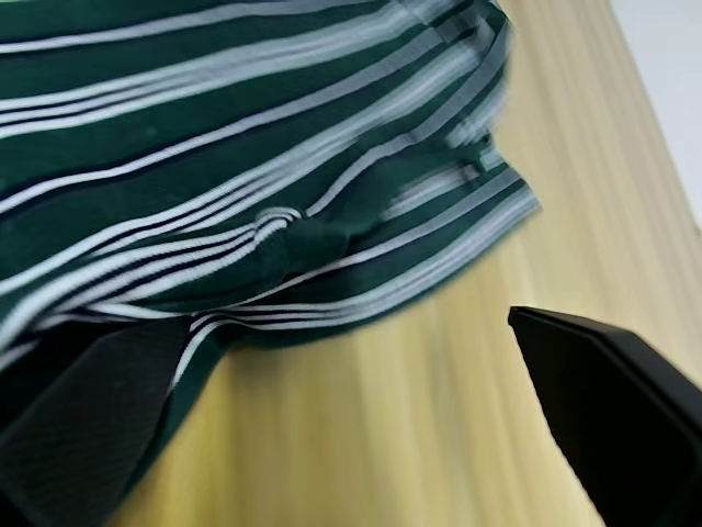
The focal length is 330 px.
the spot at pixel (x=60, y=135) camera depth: 103 millimetres.
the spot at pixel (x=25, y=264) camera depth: 88 millimetres.
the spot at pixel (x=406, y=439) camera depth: 126 millimetres.
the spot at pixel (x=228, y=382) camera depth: 103 millimetres.
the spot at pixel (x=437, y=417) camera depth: 135 millimetres.
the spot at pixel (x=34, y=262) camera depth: 89 millimetres.
